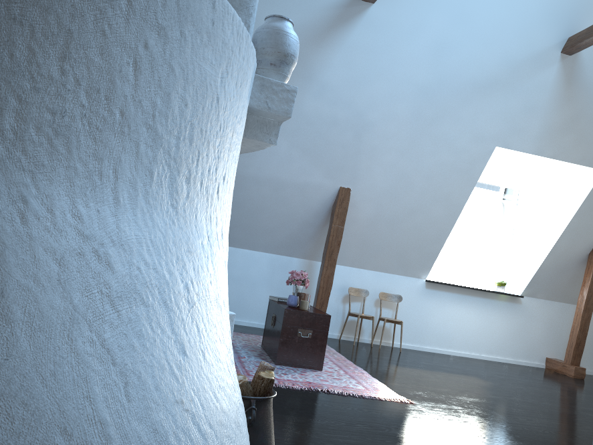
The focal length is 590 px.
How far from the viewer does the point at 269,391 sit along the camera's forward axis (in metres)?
2.73

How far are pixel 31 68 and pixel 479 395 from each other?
503cm

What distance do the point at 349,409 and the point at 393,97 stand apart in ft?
11.8

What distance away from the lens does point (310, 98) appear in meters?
6.30

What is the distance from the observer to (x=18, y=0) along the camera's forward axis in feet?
3.54

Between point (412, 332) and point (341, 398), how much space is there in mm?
3925

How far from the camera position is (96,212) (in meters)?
1.21

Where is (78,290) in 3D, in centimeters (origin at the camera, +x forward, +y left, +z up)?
(109, 40, -12)

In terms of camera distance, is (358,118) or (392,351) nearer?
(358,118)

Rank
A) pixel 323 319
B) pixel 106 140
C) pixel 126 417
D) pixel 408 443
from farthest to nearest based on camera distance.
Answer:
pixel 323 319 → pixel 408 443 → pixel 106 140 → pixel 126 417

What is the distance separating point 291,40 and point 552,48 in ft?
15.4

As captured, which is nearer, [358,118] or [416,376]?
[416,376]

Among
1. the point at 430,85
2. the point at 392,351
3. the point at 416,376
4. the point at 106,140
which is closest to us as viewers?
the point at 106,140

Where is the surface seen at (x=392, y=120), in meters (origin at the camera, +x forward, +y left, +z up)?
(6.51, -1.06, 1.13)

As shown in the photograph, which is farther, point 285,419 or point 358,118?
point 358,118

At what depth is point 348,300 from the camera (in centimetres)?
783

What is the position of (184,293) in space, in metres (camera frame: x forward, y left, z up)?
(1.40, 0.26, -0.17)

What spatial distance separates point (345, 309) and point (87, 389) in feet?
22.8

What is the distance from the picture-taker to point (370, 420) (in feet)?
12.4

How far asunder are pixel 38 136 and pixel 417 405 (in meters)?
3.90

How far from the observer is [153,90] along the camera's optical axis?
1374mm

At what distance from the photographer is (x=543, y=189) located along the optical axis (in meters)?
8.19

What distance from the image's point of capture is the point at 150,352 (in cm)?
117
